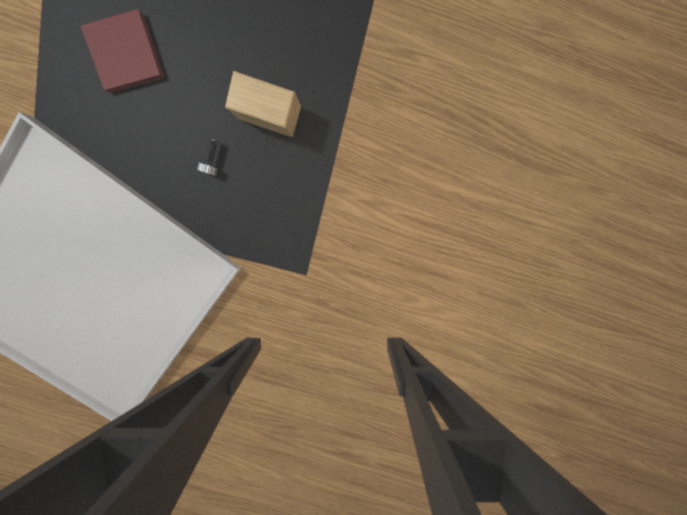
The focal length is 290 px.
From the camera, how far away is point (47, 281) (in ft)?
1.129

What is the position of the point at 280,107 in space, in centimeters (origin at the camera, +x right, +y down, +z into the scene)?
(-6.0, -14.2, 27.3)

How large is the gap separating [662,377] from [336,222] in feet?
1.522

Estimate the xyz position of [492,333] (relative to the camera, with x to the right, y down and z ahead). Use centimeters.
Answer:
(18.6, 9.5, 35.9)

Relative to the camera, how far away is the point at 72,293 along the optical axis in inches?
13.65

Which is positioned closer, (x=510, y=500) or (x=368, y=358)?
(x=510, y=500)

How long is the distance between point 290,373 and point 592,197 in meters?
0.417

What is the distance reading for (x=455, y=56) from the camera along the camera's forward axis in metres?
0.304

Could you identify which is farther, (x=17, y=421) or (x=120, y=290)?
(x=17, y=421)

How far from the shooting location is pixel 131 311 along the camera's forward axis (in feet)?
1.151

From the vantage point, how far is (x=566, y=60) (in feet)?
1.000

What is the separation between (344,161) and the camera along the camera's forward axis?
323 millimetres

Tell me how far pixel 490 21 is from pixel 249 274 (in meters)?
0.377

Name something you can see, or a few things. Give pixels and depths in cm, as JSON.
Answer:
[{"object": "bolt", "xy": [209, 160], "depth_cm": 31.1}, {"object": "tray", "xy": [94, 274], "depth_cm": 34.3}, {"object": "tile", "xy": [122, 50], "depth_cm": 29.5}, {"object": "block", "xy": [263, 104], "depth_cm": 27.3}]

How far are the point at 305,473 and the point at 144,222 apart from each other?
0.387 meters

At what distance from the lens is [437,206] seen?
0.332 meters

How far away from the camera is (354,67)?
0.305 metres

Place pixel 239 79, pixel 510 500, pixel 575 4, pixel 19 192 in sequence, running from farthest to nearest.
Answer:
pixel 19 192, pixel 575 4, pixel 239 79, pixel 510 500
